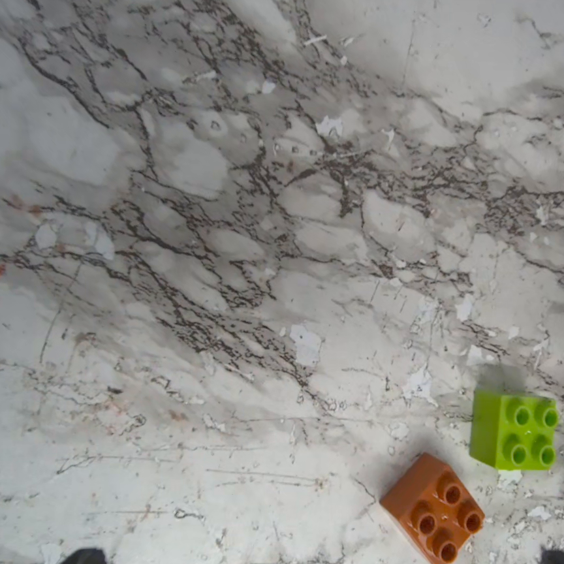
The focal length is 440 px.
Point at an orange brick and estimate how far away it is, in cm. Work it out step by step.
Location: (433, 512)
Opposite edges: (404, 534), (464, 485)
Apparent size = sqrt((464 - 404)^2 + (534 - 485)^2) = 77 px
Physical size ≈ 3.2 cm
Distance = focal length * physical size / apparent size = 440 * 3.2 / 77 = 18.3 cm
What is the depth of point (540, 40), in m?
0.228
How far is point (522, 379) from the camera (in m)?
0.226
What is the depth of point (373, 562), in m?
0.202
